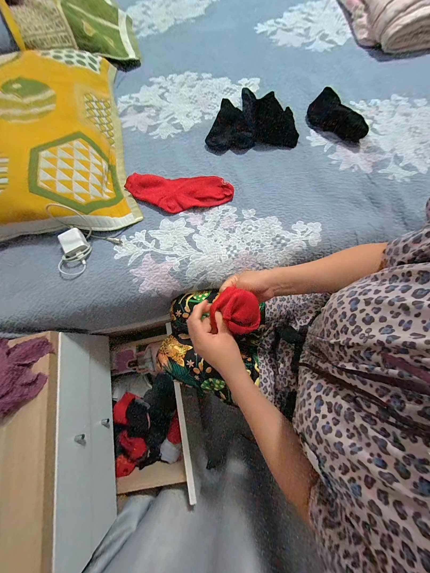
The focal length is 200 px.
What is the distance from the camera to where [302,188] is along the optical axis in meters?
0.462

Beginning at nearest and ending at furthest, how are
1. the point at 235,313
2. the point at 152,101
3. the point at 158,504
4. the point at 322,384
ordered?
1. the point at 322,384
2. the point at 235,313
3. the point at 158,504
4. the point at 152,101

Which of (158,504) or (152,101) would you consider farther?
(152,101)

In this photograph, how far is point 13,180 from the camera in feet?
1.270

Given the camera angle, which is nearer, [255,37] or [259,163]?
[259,163]

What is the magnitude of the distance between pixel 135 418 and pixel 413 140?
1.002 metres

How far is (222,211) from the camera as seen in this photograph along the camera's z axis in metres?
0.462

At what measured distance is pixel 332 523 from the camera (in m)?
0.193

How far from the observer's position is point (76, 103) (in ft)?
1.507

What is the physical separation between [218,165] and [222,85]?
0.258 m

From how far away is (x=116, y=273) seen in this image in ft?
1.368

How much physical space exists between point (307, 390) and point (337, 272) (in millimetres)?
206

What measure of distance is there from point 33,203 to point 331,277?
0.590m

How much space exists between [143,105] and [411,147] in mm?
689

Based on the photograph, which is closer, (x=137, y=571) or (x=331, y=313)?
(x=331, y=313)

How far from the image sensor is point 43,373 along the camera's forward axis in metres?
0.382

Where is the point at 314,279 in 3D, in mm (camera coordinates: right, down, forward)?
(175, -13, 345)

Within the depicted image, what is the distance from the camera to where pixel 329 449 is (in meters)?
0.181

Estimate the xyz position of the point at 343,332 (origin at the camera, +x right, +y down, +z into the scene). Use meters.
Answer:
(0.138, 0.049, 0.209)

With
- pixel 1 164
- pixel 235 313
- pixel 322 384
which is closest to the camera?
pixel 322 384

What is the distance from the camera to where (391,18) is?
454mm

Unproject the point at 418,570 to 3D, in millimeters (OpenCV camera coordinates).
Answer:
(122, 170, 117)

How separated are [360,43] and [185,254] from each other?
766 mm
